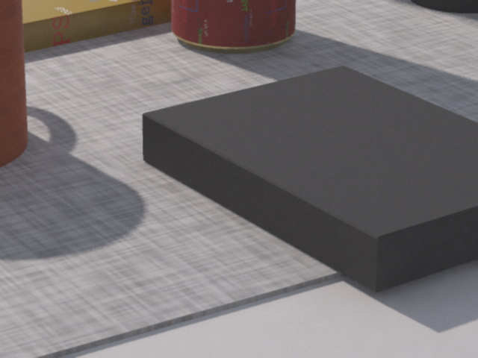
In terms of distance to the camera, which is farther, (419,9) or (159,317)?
(419,9)

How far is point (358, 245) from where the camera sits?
663mm

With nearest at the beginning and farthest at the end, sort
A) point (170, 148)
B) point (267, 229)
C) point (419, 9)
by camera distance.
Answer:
point (267, 229)
point (170, 148)
point (419, 9)

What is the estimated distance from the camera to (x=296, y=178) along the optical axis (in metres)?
0.704

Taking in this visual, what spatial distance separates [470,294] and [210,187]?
13.0 centimetres

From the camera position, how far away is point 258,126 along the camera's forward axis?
75.7 cm

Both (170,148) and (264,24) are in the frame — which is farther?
(264,24)

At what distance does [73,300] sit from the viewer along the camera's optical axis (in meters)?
0.655

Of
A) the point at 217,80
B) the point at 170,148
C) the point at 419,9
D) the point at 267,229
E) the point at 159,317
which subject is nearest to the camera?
the point at 159,317

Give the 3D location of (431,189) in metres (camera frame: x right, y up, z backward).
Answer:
(0.075, -0.004, -0.694)

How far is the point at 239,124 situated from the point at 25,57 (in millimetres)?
192

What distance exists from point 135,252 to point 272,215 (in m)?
0.057

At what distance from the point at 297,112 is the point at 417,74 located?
137 mm

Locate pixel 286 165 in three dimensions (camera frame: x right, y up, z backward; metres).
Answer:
(0.019, 0.005, -0.716)

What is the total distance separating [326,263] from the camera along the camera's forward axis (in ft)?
2.239

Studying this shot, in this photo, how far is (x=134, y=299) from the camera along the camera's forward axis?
2.153ft

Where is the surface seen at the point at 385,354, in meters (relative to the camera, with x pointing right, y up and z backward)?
(0.052, -0.062, -0.622)

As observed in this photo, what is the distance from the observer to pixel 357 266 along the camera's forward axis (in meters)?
0.666

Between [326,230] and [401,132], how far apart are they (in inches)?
3.57

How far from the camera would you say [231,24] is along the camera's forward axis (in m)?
0.909

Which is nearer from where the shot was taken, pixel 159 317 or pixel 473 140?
pixel 159 317

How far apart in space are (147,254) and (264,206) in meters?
0.052

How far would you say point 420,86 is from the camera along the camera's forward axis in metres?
0.873
